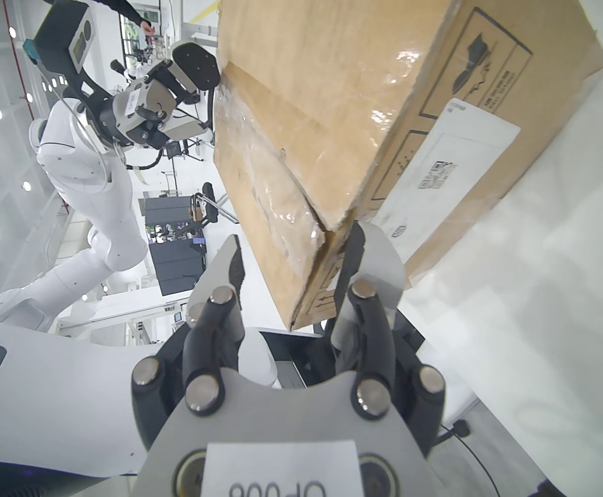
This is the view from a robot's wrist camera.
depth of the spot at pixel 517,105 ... 100 mm
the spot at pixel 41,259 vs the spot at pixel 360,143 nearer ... the spot at pixel 360,143
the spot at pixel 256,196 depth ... 209 mm
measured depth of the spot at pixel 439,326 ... 236 mm
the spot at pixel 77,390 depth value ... 328 mm
